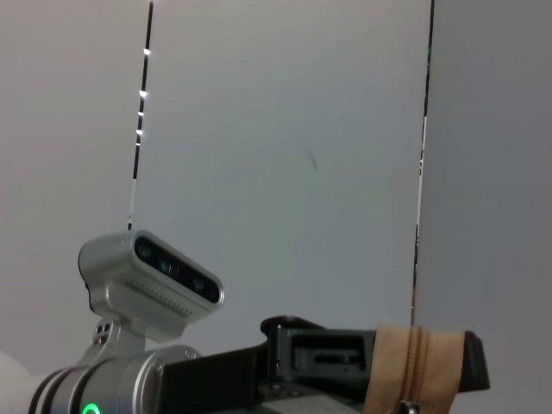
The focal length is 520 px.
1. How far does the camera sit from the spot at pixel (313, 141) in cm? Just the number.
76.5
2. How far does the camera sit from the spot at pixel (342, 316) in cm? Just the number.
77.9
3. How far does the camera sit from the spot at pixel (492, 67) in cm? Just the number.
75.0
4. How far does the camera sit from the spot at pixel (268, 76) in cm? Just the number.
74.4
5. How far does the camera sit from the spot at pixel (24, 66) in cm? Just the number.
64.3
